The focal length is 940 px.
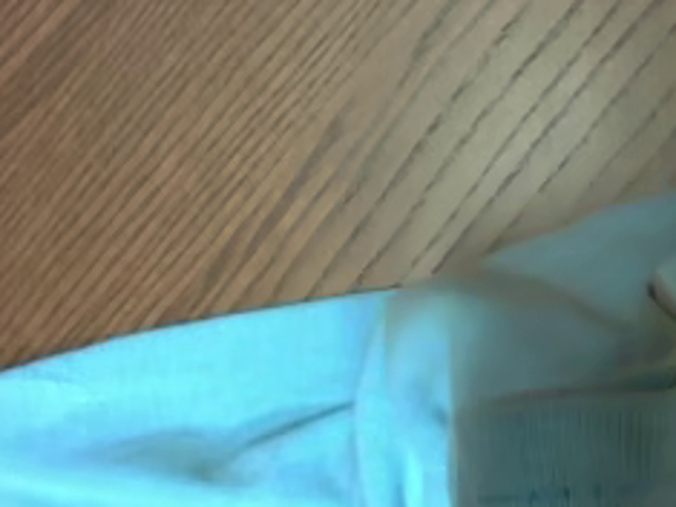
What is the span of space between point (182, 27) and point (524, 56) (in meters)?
0.12

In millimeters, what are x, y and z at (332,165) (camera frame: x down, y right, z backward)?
(-29, 0, -326)

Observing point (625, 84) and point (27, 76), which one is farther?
point (27, 76)

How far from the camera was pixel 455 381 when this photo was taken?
1.014 feet

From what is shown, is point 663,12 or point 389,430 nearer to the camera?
point 663,12

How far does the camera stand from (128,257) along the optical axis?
35.3 centimetres

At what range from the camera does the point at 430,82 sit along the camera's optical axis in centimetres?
31.2

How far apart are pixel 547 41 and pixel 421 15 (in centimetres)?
4.2

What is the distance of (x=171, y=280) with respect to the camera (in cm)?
34.9

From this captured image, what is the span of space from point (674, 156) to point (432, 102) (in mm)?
81

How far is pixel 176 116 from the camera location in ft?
1.12

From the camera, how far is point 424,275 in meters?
0.32

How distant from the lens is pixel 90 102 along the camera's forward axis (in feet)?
1.15

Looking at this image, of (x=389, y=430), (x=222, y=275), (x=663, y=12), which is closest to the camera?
(x=663, y=12)

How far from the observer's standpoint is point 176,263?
0.35 meters

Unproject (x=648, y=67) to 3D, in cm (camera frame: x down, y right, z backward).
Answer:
(-6.0, 9.8, -28.8)

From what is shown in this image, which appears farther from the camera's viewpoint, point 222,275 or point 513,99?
point 222,275

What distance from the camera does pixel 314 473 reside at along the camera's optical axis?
33.7cm

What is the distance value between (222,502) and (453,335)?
0.353 feet

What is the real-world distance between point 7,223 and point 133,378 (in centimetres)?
7.1

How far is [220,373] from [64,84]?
0.11 m

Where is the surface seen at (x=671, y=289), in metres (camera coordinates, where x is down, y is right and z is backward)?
(0.011, 0.106, -0.284)

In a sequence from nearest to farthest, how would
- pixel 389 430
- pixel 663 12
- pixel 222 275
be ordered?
pixel 663 12 → pixel 389 430 → pixel 222 275
